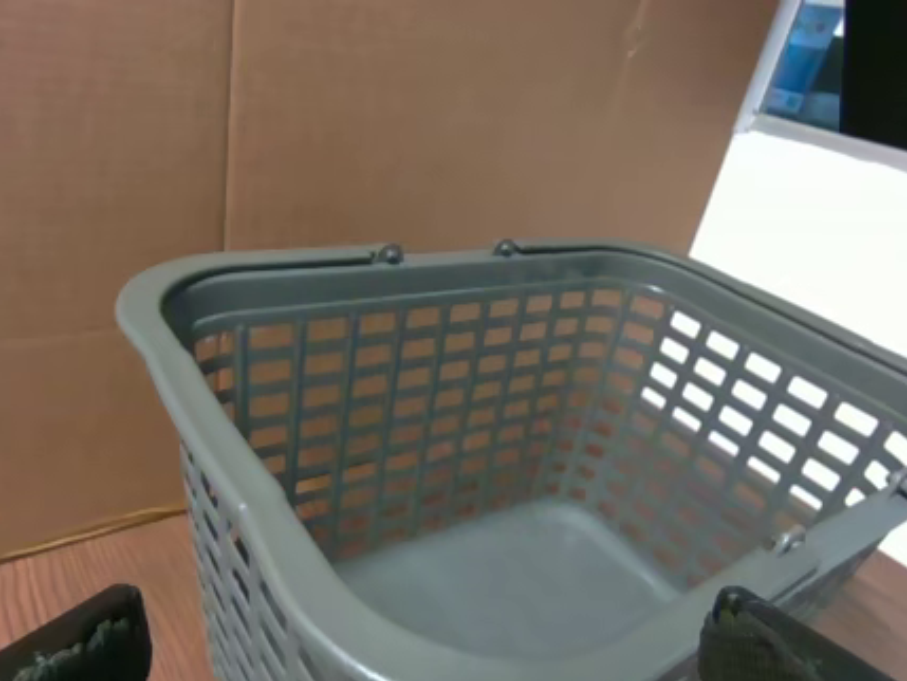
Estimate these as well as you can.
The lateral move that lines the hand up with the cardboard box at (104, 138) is 19.1 cm to the left.
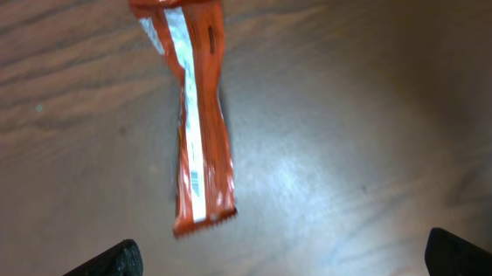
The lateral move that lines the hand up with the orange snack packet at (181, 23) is 6.3 cm to the left.
